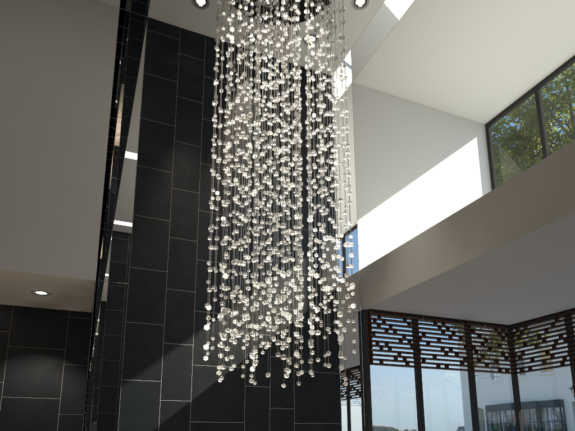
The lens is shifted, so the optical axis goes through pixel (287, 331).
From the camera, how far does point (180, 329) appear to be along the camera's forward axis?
4852 millimetres

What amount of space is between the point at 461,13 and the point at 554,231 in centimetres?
334

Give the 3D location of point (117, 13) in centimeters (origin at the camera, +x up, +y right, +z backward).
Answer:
(348, -186, -529)

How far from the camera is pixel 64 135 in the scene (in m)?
4.79

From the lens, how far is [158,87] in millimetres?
5296

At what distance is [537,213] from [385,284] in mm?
1949

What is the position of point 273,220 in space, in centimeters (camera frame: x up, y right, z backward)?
(97, -12, -422)

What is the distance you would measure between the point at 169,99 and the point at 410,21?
9.42 feet

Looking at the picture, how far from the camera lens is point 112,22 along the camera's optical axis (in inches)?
206

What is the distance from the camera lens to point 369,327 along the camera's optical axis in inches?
222

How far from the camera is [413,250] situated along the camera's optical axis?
4.89 m

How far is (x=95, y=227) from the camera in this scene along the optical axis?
4.73 meters

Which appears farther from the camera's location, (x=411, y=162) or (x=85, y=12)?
(x=411, y=162)

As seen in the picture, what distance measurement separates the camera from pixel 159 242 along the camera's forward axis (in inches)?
195

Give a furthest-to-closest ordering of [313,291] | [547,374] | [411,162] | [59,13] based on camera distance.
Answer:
1. [411,162]
2. [547,374]
3. [59,13]
4. [313,291]

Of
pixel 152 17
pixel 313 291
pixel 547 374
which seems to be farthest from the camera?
pixel 547 374

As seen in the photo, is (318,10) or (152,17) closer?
(318,10)

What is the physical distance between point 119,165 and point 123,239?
0.81 meters

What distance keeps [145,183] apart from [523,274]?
151 inches

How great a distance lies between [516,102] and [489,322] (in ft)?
10.4

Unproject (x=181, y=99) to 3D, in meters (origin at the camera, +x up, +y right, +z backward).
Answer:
(2.58, -1.18, -5.38)

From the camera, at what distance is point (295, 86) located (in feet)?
14.6

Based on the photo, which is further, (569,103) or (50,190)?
(569,103)
